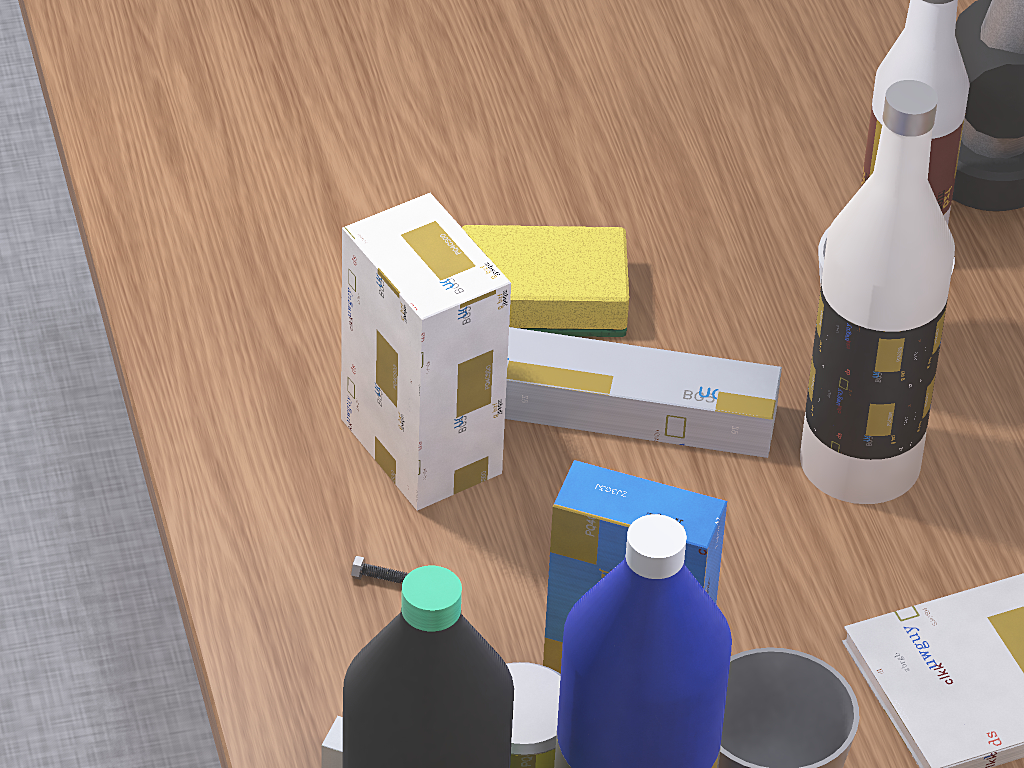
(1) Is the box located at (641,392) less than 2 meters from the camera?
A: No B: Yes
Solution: A
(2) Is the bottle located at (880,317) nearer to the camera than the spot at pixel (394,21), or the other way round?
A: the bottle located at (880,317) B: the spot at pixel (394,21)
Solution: A
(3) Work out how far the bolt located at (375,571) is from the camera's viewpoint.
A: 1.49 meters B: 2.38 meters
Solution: B
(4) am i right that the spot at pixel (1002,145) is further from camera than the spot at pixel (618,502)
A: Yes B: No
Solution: A
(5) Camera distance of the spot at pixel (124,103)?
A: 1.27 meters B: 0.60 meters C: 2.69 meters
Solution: C
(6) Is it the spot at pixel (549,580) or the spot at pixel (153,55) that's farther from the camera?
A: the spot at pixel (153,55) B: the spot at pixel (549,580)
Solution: A
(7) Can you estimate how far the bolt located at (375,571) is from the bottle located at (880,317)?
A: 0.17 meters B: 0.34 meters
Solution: B
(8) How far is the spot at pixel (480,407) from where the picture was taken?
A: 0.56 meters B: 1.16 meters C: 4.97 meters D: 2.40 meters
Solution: D
